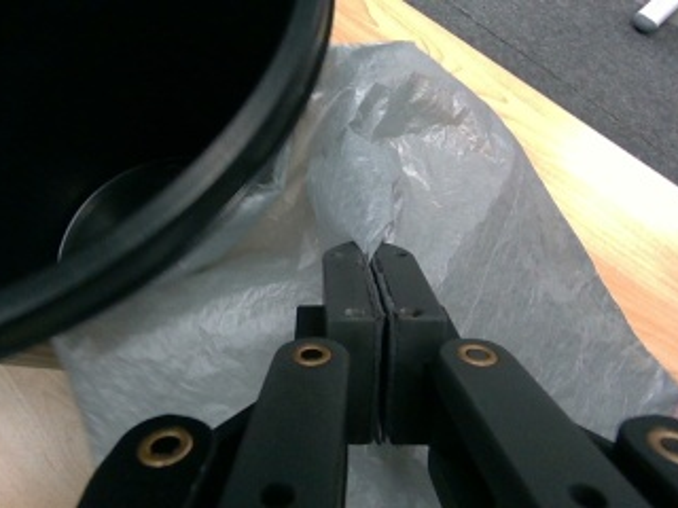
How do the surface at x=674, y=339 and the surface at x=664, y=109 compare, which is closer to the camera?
surface at x=674, y=339
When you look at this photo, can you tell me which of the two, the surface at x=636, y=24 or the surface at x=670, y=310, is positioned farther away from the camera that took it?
surface at x=636, y=24
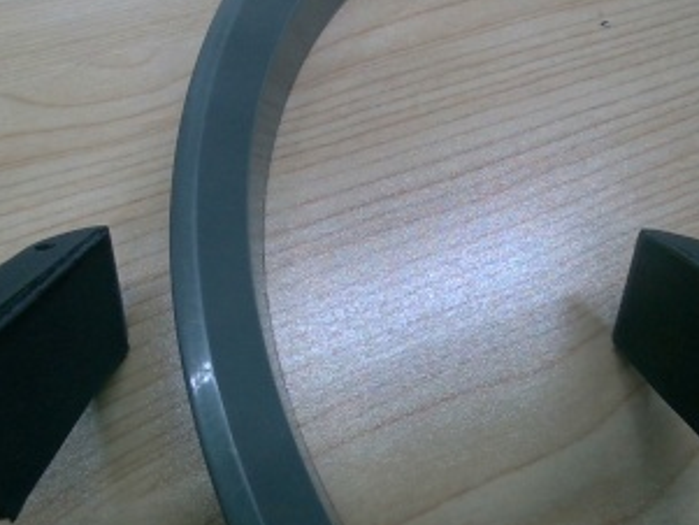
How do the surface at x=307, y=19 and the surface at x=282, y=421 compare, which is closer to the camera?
surface at x=282, y=421
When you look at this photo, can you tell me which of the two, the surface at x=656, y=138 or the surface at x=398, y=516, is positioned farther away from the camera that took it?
surface at x=656, y=138
